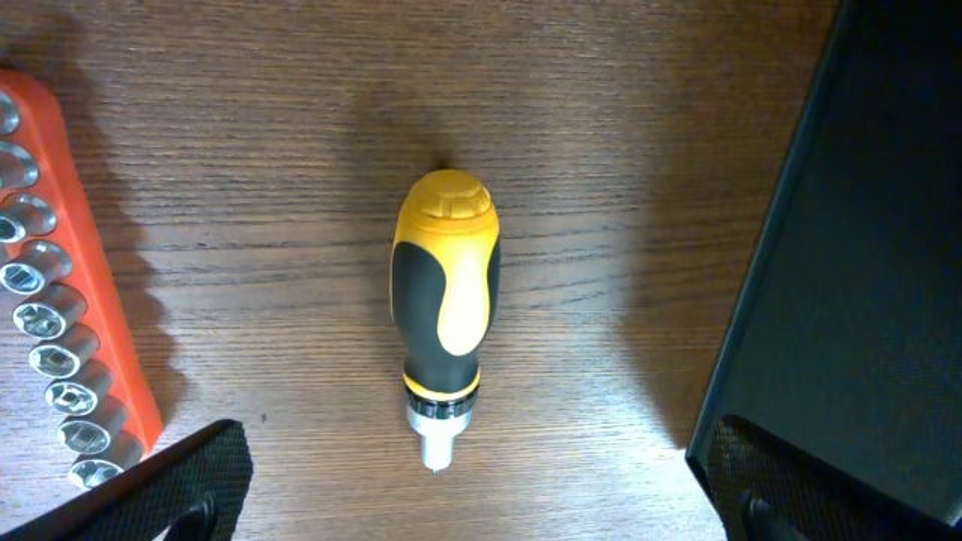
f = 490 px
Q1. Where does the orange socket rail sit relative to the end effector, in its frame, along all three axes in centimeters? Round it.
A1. Left 10 cm, then up 5 cm, then forward 4 cm.

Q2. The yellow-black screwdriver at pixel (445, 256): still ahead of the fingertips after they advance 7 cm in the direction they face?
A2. No.

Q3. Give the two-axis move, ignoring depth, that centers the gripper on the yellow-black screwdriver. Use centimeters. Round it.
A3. Left 1 cm, then up 2 cm.

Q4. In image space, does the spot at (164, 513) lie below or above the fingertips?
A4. Below.

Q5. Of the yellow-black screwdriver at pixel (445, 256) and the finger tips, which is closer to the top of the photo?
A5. The yellow-black screwdriver at pixel (445, 256).

